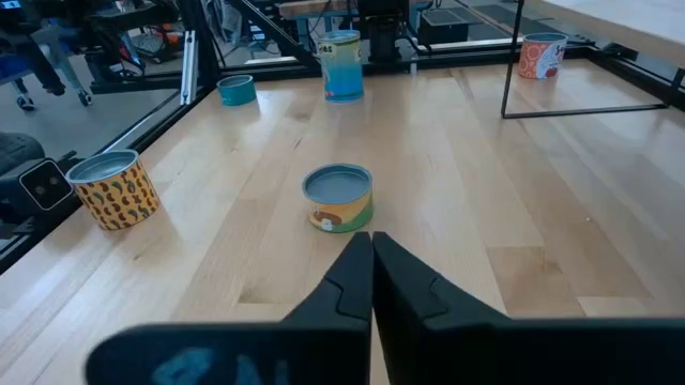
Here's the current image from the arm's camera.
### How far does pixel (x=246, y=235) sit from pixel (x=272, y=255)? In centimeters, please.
Approximately 4.0 cm.

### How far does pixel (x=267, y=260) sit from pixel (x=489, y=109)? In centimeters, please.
Approximately 38.2 cm.

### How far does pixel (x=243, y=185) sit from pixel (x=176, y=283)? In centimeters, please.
Approximately 14.2 cm.

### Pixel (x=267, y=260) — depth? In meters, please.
Approximately 0.291 m.

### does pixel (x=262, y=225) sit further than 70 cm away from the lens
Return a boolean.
False

